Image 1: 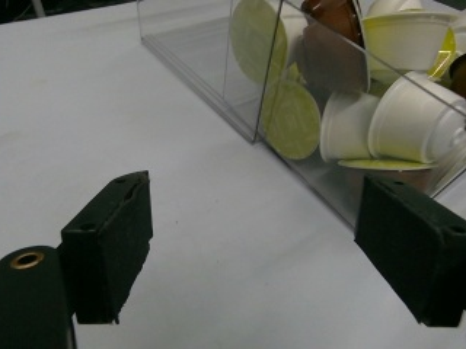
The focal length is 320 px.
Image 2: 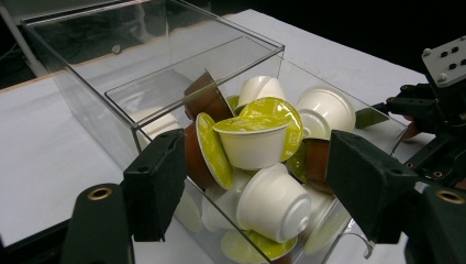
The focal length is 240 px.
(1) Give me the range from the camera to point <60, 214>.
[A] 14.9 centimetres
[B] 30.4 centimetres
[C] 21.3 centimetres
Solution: [C] 21.3 centimetres
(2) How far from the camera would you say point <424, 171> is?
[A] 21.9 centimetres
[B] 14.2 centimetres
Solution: [A] 21.9 centimetres
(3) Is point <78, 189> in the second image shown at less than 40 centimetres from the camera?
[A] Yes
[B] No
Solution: [A] Yes
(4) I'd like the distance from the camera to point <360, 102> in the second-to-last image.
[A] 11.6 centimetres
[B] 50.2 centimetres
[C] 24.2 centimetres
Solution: [C] 24.2 centimetres
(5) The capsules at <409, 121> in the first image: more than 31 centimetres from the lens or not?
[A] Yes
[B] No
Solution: [B] No
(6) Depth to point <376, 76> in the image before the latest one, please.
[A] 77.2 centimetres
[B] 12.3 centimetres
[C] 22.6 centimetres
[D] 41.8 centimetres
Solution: [C] 22.6 centimetres
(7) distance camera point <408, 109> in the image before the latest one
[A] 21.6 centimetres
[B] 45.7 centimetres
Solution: [A] 21.6 centimetres
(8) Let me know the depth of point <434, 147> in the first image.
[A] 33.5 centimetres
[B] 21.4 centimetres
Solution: [B] 21.4 centimetres
